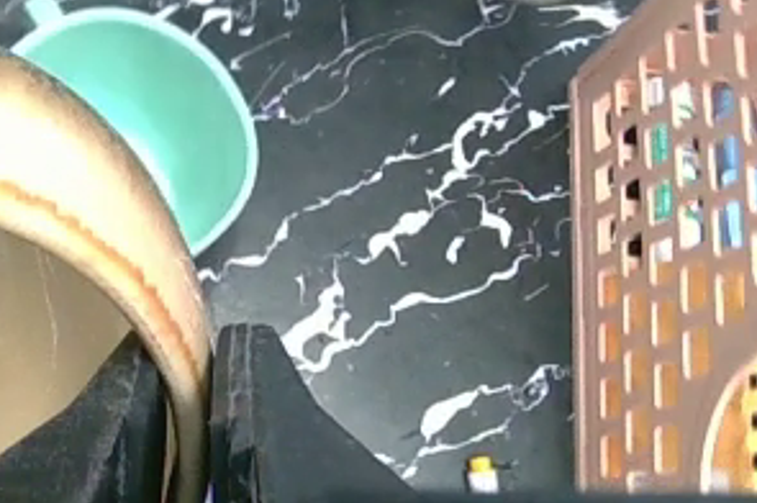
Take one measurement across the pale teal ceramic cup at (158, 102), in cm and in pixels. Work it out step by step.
Physical size: about 8.8 cm
Opposite edges: (77, 10), (246, 201)
Apparent size = sqrt((246 - 77)^2 + (201 - 10)^2) = 255 px
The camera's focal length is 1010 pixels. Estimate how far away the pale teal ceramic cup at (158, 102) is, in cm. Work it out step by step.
Distance = focal length * physical size / apparent size = 1010 * 8.8 / 255 = 34.9 cm
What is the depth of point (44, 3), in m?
0.357
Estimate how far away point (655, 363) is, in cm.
33.0
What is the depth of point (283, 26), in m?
0.418
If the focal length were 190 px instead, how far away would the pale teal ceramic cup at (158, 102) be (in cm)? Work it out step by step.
Distance = focal length * physical size / apparent size = 190 * 8.8 / 255 = 6.6 cm
